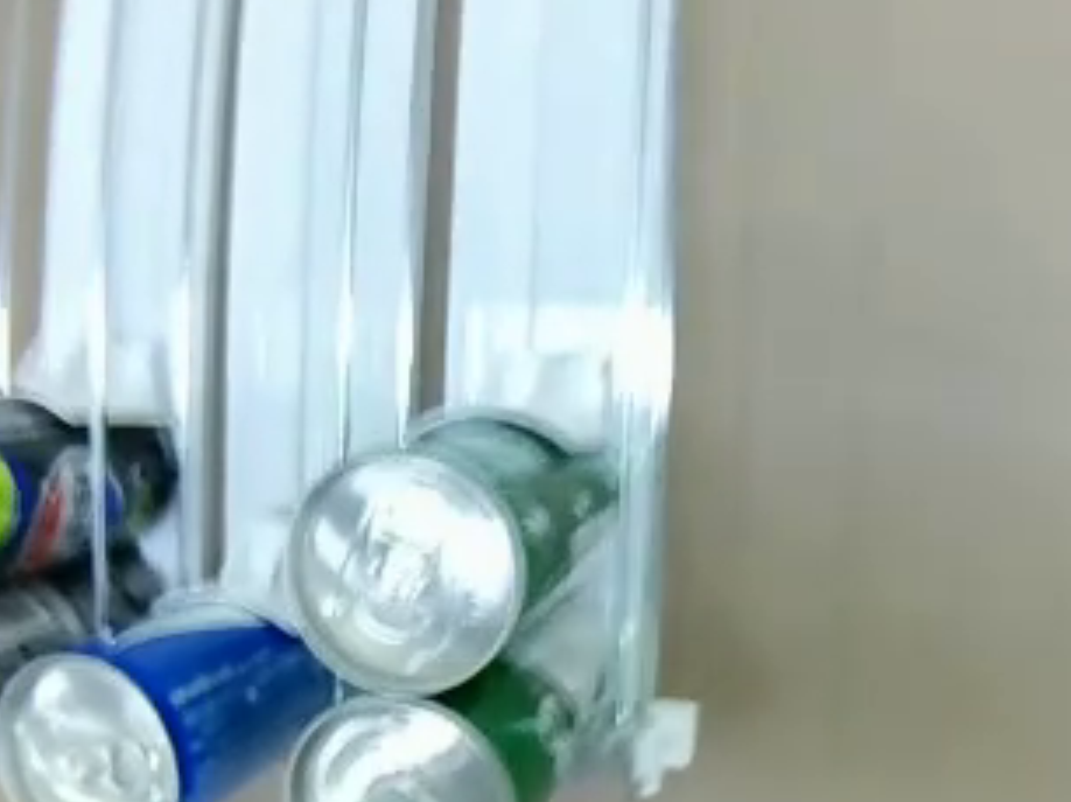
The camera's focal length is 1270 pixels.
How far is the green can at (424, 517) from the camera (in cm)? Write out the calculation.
Physical size ≈ 4.6 cm
Opposite edges: (363, 456), (524, 617)
Size in pixels = sqrt((524 - 363)^2 + (617 - 456)^2) = 228 px
Depth = focal length * physical size / size in pixels = 1270 * 4.6 / 228 = 25.6 cm
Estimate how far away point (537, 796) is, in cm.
28.0
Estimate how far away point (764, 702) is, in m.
0.391
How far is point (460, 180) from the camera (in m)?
0.372
